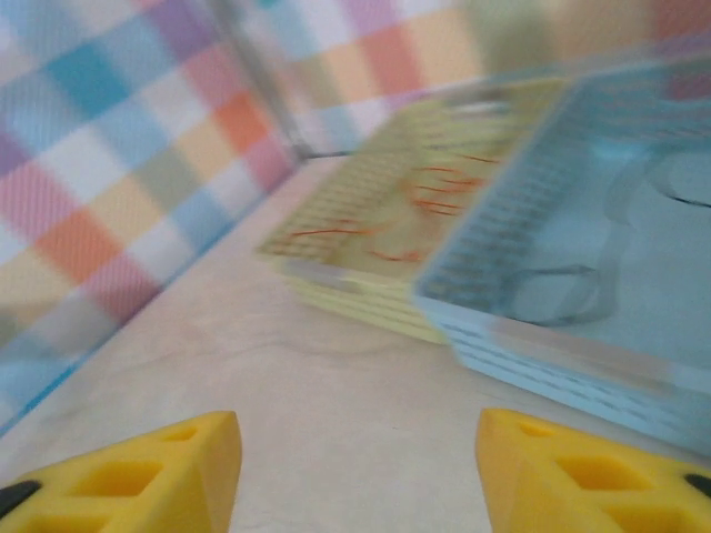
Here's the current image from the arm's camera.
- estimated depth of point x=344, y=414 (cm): 34
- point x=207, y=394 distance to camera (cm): 44
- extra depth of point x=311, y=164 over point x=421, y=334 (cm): 46
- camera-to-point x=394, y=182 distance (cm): 56
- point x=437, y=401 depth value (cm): 31
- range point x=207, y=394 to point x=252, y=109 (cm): 57
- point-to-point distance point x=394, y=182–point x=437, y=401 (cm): 32
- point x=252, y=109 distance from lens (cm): 81
